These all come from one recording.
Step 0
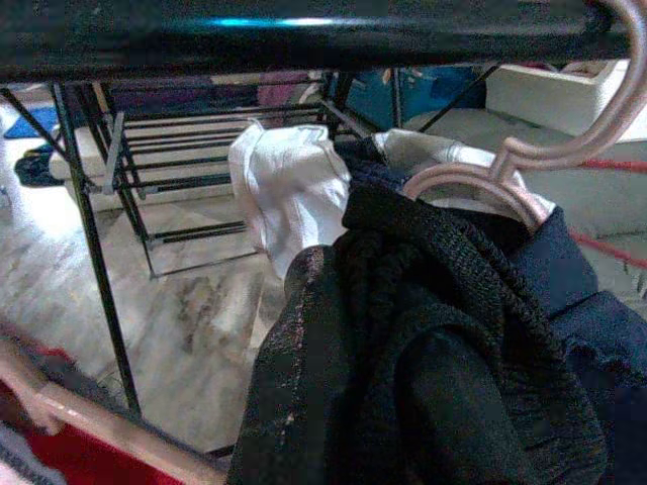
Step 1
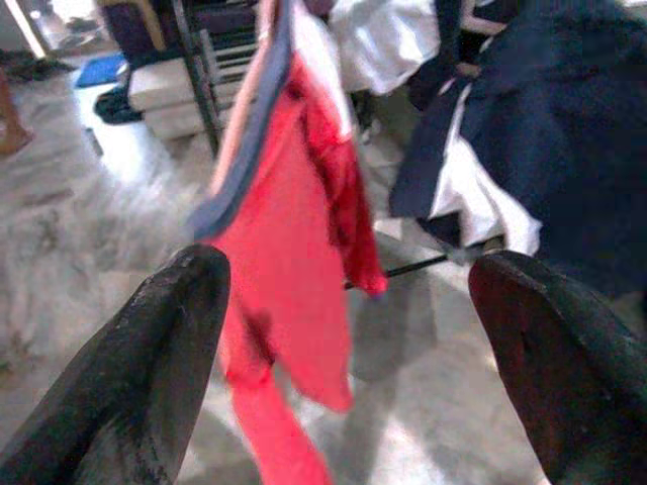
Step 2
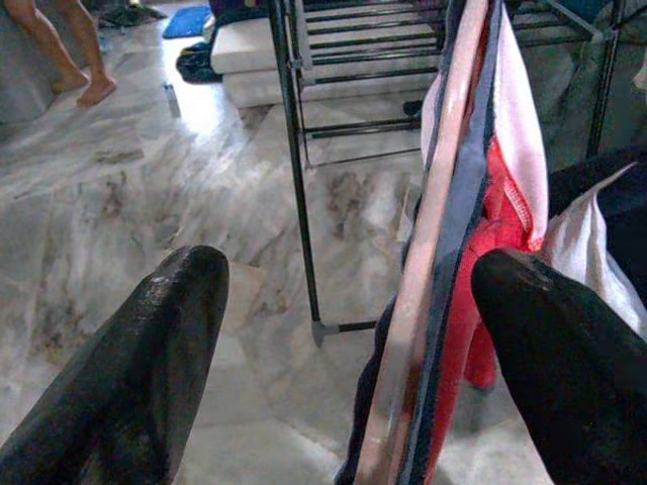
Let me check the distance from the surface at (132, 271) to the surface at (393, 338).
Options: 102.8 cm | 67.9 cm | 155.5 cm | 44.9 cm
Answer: 102.8 cm
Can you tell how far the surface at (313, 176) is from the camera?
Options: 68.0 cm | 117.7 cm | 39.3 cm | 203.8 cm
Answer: 117.7 cm
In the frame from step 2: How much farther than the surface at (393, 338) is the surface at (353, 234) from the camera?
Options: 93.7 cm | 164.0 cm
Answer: 93.7 cm
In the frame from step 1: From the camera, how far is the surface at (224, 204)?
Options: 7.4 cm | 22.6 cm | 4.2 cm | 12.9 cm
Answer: 22.6 cm
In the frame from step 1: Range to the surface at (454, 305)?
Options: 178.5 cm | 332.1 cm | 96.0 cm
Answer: 96.0 cm
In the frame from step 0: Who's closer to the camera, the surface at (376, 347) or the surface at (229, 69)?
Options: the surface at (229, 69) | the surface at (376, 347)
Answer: the surface at (376, 347)
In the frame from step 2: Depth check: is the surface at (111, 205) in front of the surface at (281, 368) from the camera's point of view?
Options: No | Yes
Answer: No
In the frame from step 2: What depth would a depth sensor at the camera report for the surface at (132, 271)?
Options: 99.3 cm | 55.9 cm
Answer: 99.3 cm
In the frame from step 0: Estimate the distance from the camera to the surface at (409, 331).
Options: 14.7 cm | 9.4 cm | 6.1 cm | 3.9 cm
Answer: 6.1 cm
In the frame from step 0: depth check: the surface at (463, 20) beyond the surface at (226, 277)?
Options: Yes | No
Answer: No
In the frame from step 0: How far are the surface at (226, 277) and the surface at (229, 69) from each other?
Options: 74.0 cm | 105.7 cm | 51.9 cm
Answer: 105.7 cm
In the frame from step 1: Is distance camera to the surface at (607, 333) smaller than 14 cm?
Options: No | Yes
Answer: Yes
